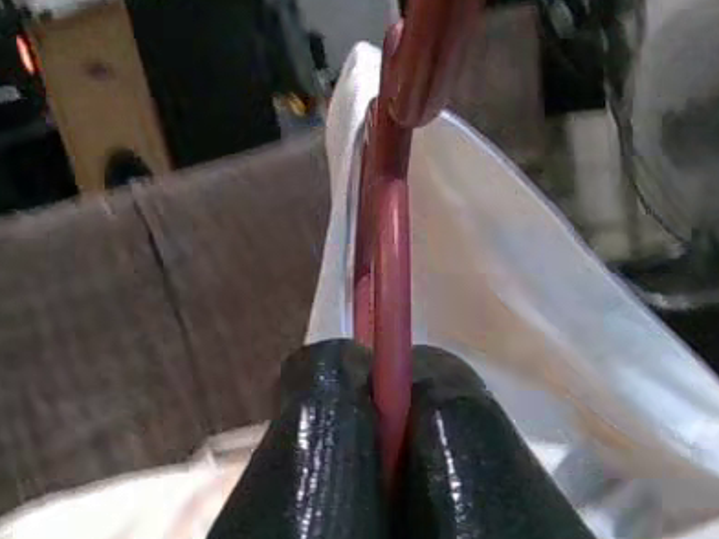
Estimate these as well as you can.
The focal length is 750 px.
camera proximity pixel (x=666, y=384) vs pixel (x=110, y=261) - Pixel (x=666, y=384).
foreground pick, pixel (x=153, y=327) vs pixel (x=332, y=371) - Pixel (x=332, y=371).
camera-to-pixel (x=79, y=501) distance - 0.295 m.
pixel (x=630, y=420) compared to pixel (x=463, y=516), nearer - Pixel (x=463, y=516).
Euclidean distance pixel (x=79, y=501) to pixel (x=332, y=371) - 0.258 m.
